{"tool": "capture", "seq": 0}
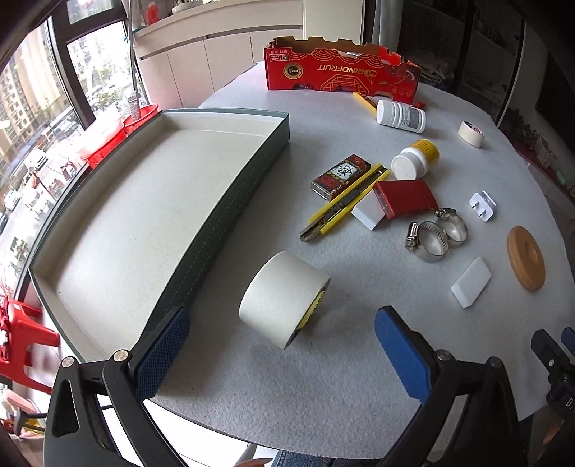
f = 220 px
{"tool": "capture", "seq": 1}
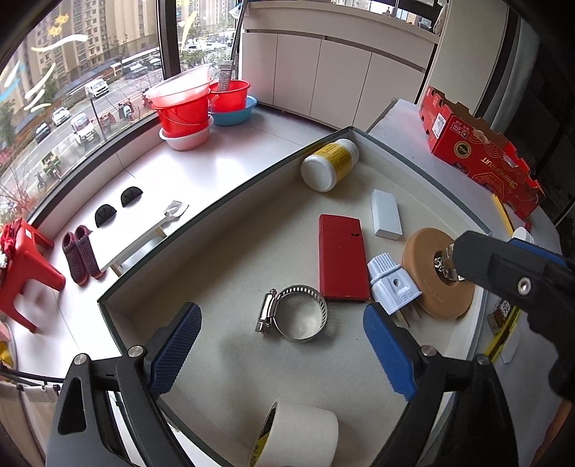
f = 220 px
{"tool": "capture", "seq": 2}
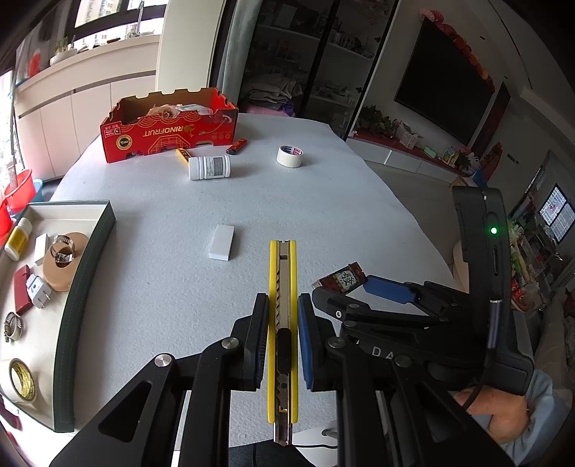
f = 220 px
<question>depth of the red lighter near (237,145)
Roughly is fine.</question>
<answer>About 44 cm.</answer>
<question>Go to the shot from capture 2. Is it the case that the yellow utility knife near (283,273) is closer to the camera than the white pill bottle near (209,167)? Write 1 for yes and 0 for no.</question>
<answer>1</answer>
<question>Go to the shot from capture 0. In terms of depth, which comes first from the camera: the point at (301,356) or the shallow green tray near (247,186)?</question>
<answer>The point at (301,356).</answer>
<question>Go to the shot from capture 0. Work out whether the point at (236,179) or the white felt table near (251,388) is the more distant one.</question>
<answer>The point at (236,179).</answer>
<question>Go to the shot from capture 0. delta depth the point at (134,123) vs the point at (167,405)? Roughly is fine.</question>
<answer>About 90 cm.</answer>
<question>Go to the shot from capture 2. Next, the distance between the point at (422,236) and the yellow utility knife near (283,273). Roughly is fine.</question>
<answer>About 40 cm.</answer>
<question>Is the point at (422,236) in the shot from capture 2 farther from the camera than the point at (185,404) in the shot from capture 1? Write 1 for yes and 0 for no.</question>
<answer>1</answer>
